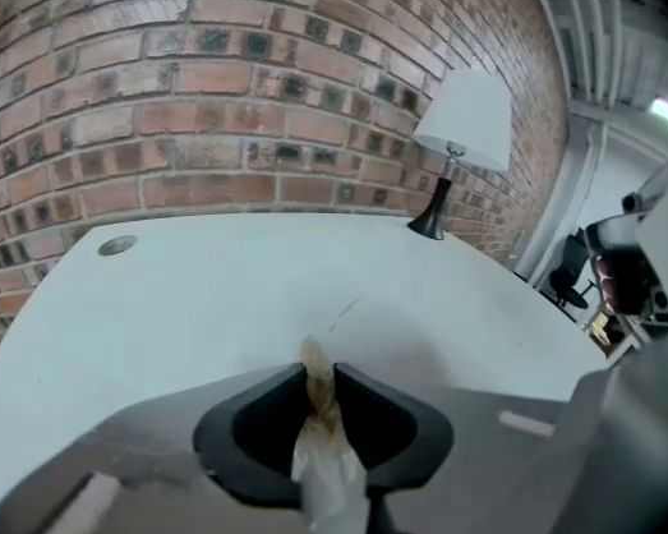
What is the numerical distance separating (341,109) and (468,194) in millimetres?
622

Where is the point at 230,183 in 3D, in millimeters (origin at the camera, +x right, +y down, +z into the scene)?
(-177, -147, 290)

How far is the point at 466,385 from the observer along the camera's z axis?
0.125 metres

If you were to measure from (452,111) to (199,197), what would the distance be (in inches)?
18.89

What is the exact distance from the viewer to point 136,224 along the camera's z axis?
8.54 inches

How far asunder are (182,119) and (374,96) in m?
0.356

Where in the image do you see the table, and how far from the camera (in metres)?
[219,304], 0.143 metres

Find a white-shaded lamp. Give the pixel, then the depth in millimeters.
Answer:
(461, 125), 268 millimeters

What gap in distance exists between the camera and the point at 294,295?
6.89 inches

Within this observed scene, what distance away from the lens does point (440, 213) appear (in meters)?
0.426

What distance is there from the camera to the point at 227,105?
0.220 m

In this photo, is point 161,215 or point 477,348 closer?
point 477,348

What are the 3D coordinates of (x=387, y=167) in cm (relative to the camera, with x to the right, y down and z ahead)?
(13.1, -23.6, 42.9)

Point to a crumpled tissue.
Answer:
(331, 477)

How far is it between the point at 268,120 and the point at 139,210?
26.9 centimetres

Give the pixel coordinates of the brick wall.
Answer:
(219,74)

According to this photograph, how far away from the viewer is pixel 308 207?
39.2cm

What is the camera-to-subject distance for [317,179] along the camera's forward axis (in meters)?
0.367

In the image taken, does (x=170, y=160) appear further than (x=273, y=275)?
Yes

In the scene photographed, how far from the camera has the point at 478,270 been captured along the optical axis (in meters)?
0.331

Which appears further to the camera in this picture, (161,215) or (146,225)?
(161,215)
